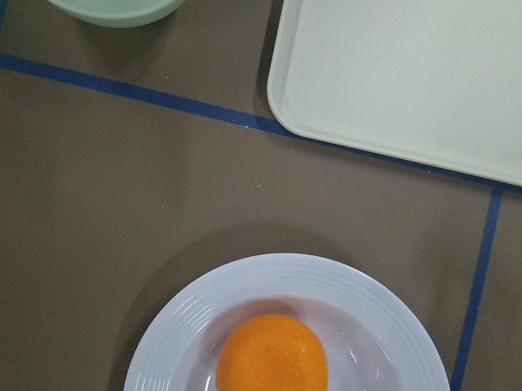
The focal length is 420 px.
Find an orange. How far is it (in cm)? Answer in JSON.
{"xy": [273, 366], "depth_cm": 27.6}
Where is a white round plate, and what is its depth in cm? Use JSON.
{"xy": [389, 381], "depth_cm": 32.0}
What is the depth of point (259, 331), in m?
0.29
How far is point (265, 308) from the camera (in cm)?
29.9
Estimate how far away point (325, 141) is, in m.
0.32
